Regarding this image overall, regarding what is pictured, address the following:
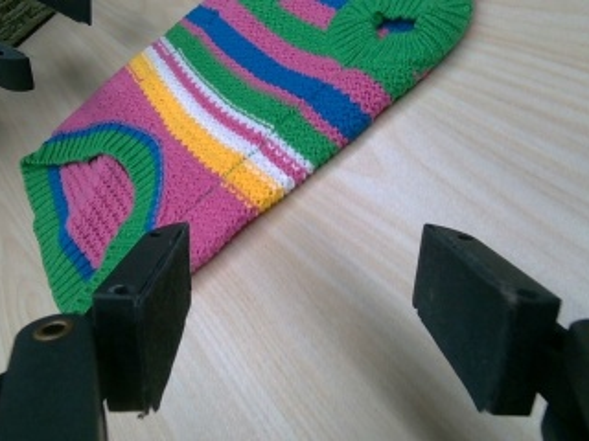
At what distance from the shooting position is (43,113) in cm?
28.1

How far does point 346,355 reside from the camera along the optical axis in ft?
0.469

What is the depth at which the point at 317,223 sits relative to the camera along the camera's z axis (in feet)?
0.558

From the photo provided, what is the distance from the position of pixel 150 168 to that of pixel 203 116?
40mm

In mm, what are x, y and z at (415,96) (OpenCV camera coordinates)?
(54, -56, 183)

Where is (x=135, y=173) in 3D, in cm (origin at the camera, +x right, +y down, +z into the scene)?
(-8.6, -2.5, 20.9)

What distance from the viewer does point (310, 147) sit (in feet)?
0.587

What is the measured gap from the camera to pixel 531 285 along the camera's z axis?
71 millimetres

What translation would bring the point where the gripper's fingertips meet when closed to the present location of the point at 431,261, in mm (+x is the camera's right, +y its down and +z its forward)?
(31, 3, -17)

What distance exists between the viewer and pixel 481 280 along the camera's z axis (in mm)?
76

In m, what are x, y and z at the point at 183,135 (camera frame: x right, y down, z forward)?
(-0.060, -0.046, 0.209)

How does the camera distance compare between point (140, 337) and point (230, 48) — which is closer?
point (140, 337)

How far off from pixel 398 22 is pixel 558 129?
3.56 inches

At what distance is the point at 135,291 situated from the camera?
0.066 metres

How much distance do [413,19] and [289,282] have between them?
0.138 meters

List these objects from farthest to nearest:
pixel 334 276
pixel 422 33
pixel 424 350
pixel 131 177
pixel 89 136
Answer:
pixel 89 136
pixel 131 177
pixel 422 33
pixel 334 276
pixel 424 350

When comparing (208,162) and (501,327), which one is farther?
(208,162)

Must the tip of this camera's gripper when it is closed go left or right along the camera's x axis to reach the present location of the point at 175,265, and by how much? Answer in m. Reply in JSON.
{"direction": "left", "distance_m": 0.025}

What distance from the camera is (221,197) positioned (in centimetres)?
18.0

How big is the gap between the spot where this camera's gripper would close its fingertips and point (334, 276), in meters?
0.050

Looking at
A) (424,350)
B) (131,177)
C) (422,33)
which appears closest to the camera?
(424,350)

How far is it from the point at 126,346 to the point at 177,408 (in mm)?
104

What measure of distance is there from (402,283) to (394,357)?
2.6 centimetres

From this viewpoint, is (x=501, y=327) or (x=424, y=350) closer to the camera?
(x=501, y=327)

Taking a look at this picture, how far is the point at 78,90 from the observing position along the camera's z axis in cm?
27.7

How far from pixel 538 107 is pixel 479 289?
0.119 m

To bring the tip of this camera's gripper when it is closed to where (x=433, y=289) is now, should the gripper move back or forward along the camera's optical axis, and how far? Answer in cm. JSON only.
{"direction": "back", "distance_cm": 1.8}
